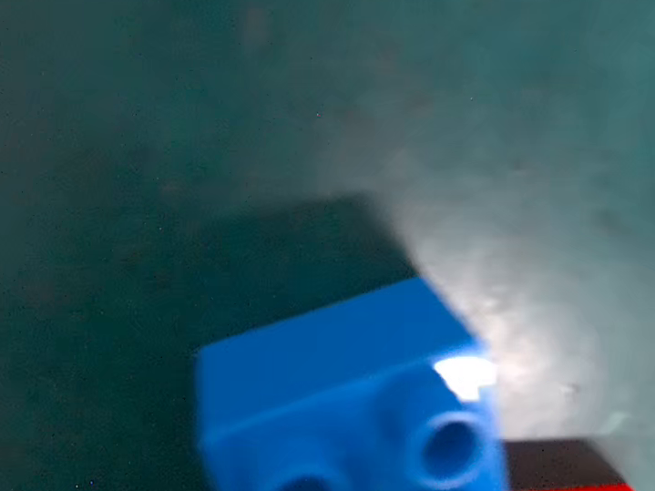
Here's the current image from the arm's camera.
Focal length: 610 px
> So how far is the spot at pixel (156,347) from the spot at pixel (193,138), in inches? Roughly is fine.
1 inch
> Give me the depth of the spot at pixel (342,148). [inches] Roughly is fine.
3 inches
> how far away is the spot at pixel (156,347) from the camera in this shot
[inches] Roughly is fine.
3 inches
> Please tell me the depth of the spot at pixel (459,148) as seen from the camera. [inches] Roughly is fine.
3 inches
> Depth to the spot at pixel (505,86), please. [inches] Roughly is fine.
3 inches
